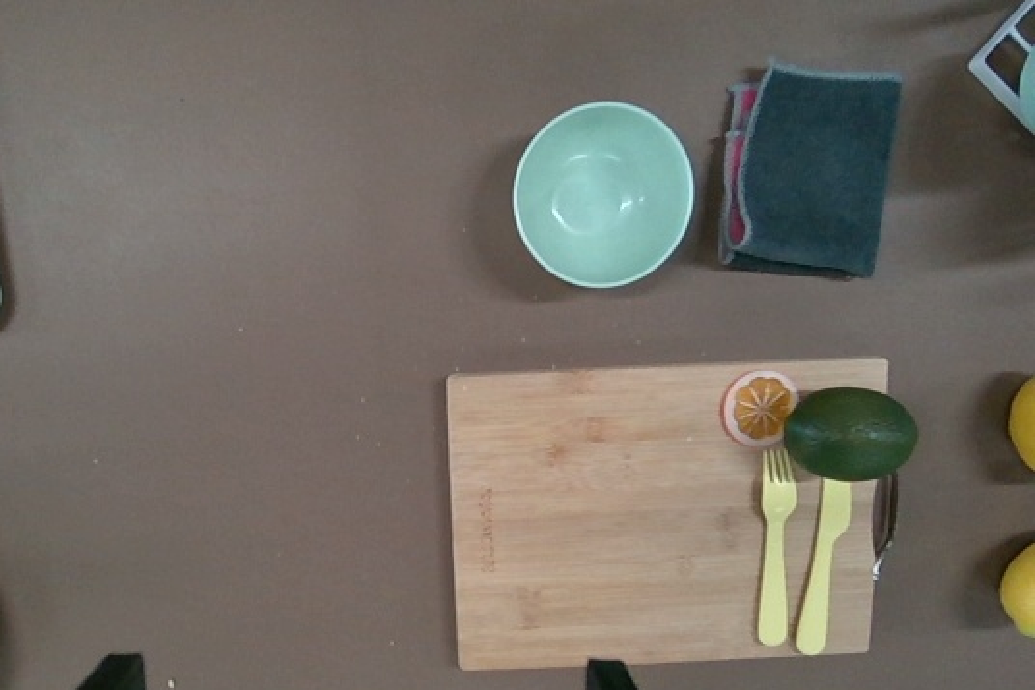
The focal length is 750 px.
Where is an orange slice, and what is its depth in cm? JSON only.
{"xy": [757, 402], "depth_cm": 55.1}
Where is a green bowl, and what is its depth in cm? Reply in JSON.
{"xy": [603, 178], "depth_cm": 52.6}
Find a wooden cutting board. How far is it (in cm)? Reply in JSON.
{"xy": [607, 526], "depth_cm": 57.5}
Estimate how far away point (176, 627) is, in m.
0.610
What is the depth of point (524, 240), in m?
0.498
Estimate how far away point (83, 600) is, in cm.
60.7
